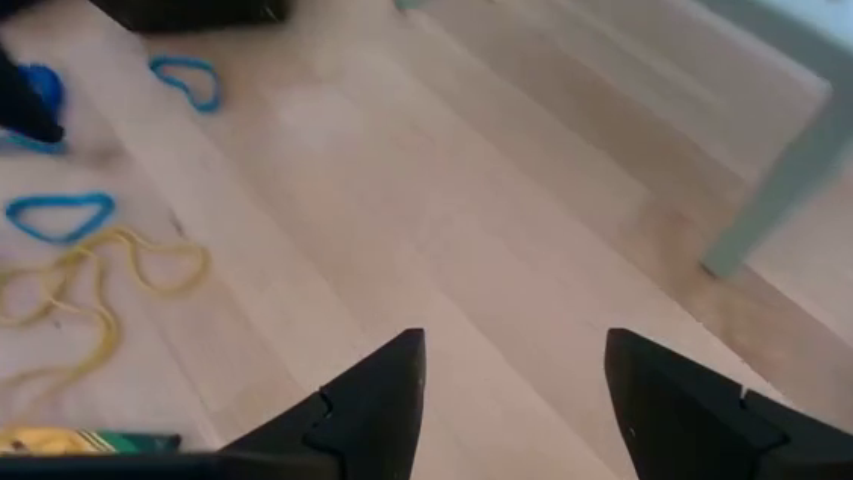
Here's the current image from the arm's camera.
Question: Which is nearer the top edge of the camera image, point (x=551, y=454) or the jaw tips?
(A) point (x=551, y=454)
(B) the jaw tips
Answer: (B) the jaw tips

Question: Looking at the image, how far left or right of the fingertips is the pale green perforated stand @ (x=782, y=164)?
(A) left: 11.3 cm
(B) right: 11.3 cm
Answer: (B) right: 11.3 cm

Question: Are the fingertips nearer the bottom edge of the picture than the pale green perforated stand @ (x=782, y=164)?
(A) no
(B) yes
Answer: (B) yes

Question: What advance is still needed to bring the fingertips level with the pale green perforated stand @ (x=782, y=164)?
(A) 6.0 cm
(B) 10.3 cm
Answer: (B) 10.3 cm

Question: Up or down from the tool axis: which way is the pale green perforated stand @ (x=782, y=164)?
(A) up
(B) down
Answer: (A) up

